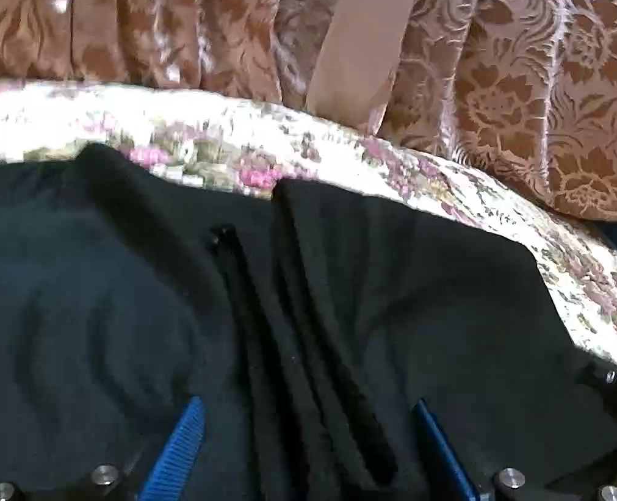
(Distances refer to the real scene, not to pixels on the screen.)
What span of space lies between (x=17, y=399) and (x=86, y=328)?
38 mm

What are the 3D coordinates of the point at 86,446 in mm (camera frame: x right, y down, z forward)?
(-66, 55, 85)

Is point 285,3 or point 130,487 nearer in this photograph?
point 130,487

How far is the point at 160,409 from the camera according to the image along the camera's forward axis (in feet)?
0.342

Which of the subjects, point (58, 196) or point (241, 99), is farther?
point (241, 99)

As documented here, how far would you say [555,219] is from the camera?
0.654 meters

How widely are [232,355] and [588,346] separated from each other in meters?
0.365

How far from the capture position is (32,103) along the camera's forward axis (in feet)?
0.956

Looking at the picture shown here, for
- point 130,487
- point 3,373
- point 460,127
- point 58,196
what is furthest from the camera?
point 460,127

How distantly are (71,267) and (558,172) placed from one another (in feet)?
2.552

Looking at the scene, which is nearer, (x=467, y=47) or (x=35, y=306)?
(x=35, y=306)

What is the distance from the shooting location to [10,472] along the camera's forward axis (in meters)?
0.069

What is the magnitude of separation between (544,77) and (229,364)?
0.675m

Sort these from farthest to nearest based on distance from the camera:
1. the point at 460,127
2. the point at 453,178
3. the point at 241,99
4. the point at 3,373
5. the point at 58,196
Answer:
the point at 460,127, the point at 453,178, the point at 241,99, the point at 58,196, the point at 3,373

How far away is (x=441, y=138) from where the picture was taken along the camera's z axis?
658mm

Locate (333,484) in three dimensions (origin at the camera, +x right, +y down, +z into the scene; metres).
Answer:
(0.008, 0.069, 0.095)

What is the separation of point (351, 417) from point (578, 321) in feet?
1.195

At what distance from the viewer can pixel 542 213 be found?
2.123 ft

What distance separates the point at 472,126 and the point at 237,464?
2.356 ft

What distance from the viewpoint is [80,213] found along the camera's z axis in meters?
0.154

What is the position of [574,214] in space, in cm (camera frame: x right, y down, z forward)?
(56.4, -9.7, 65.3)

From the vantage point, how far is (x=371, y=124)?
52.0 cm

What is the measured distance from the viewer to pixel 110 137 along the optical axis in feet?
0.901
